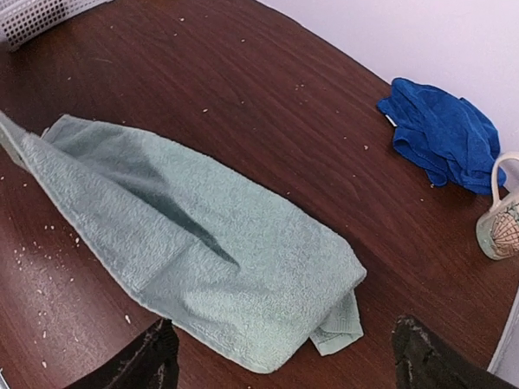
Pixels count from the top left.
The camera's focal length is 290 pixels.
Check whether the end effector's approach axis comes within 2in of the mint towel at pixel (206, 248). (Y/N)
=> N.
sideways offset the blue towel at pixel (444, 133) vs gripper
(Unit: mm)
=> Right: 227mm.
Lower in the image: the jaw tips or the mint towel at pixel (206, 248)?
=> The jaw tips.
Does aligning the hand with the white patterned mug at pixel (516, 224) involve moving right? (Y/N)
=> Y.
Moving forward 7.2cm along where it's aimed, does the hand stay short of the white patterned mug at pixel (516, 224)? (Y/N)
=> Y.
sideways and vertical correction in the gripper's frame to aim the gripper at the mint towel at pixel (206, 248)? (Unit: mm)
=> Left: 72mm / down: 78mm.
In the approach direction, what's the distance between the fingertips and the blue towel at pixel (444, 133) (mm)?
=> 301mm.
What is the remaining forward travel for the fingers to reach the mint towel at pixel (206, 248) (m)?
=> 0.153m.
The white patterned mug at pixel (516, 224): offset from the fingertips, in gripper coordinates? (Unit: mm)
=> Right: 289mm / down: 76mm / forward: 172mm.
